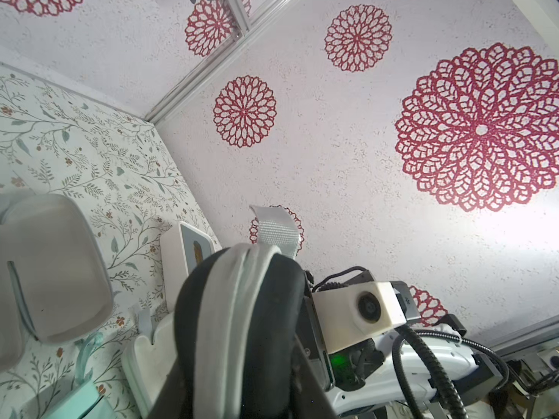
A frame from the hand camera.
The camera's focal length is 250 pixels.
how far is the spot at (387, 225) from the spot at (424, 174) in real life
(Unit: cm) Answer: 15.6 cm
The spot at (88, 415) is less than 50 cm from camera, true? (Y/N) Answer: Y
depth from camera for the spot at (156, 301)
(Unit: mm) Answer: 429 mm
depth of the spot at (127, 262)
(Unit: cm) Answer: 41.0 cm
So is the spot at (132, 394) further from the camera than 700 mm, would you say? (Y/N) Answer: N
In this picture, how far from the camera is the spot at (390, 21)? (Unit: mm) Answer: 707 mm
